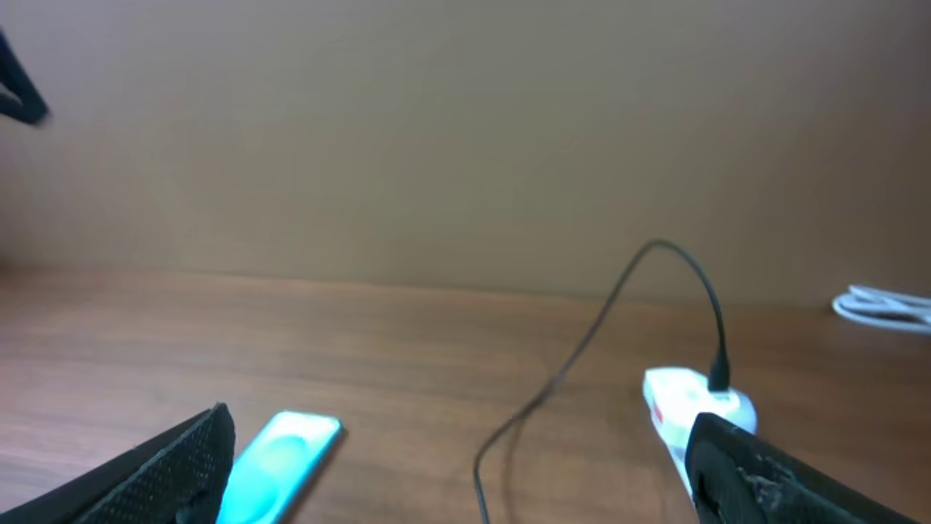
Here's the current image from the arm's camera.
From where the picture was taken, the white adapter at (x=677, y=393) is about 37.1 cm away.
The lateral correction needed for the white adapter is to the right.
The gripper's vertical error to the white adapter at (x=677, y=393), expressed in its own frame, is 17.9 cm down.
